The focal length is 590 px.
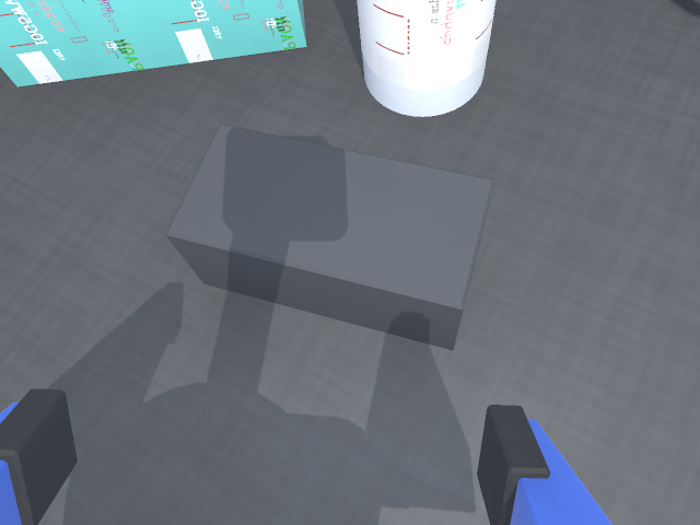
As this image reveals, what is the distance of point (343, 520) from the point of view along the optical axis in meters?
0.169

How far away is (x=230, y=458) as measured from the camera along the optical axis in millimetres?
179

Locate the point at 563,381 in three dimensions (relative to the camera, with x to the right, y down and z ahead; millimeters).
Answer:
(66, 36, 180)

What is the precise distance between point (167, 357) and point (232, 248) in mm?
52

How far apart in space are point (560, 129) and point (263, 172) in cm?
11.6

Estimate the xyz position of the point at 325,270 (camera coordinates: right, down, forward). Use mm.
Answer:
(-7, 2, 162)

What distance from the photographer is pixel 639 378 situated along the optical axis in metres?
0.179

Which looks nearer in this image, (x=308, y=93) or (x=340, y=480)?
(x=340, y=480)

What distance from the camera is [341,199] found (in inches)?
6.74

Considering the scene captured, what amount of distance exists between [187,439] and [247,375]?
0.026m

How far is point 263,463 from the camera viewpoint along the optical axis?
17.8cm

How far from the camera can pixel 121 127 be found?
24.0 centimetres

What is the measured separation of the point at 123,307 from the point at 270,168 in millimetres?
75

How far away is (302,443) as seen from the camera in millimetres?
179

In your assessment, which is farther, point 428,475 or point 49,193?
point 49,193

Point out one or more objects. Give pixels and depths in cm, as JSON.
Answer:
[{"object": "box", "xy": [335, 232], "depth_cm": 16.7}]

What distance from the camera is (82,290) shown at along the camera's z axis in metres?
0.209
